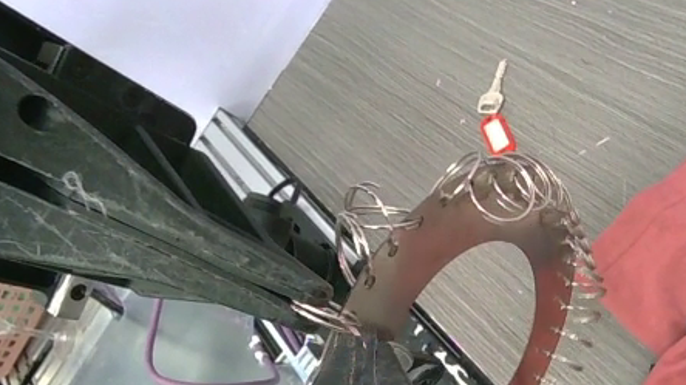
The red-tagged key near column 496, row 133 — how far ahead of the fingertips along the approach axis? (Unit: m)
Something like 0.358 metres.
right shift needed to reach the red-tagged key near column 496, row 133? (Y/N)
Y
